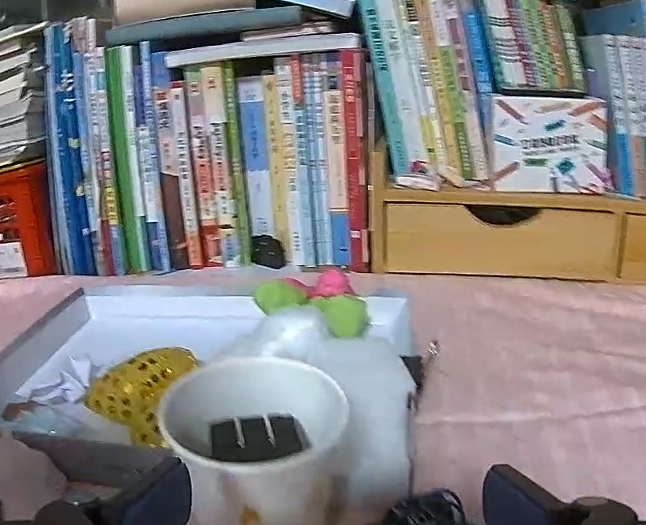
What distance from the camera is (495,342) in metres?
0.44

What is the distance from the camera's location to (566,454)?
0.31 m

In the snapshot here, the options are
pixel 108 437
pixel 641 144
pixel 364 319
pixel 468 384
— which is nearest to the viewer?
pixel 108 437

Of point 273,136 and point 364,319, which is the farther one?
point 273,136

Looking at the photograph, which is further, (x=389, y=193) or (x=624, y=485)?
(x=389, y=193)

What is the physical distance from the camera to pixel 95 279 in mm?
615

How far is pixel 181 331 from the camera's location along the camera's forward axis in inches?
18.76

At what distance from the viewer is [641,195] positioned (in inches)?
21.20

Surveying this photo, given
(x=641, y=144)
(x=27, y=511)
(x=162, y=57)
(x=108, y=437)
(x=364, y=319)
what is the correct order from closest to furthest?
(x=27, y=511)
(x=108, y=437)
(x=364, y=319)
(x=641, y=144)
(x=162, y=57)

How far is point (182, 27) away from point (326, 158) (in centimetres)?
20.7

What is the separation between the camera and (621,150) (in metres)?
0.53

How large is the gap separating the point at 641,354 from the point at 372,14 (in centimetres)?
40.5

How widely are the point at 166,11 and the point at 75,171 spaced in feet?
0.65

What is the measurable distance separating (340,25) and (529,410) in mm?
413

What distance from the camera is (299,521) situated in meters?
0.21

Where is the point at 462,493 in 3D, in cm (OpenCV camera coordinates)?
(7.3, 12.0, 28.8)

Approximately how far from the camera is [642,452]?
11.80 inches

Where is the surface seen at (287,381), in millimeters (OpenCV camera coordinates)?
(-15, 51, 252)

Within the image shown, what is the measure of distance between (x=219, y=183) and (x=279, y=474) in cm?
47.3

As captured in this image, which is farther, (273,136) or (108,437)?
(273,136)

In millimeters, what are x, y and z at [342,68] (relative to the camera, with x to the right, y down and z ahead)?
(18, -196, 570)

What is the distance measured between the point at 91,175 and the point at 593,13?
578 mm

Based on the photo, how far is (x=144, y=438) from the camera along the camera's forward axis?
32.9 cm
